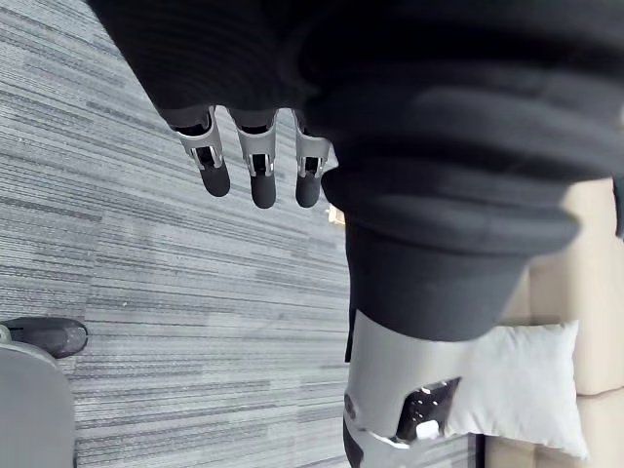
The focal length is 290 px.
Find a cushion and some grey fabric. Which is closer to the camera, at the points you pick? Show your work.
Cushion: pixel (517, 390), depth ≈ 102.2 cm
Grey fabric: pixel (211, 301), depth ≈ 62.6 cm
Comparison: 62.6 < 102.2
Closer to the camera: grey fabric
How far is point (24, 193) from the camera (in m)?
0.48
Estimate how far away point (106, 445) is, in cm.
51.2
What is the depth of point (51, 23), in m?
0.52
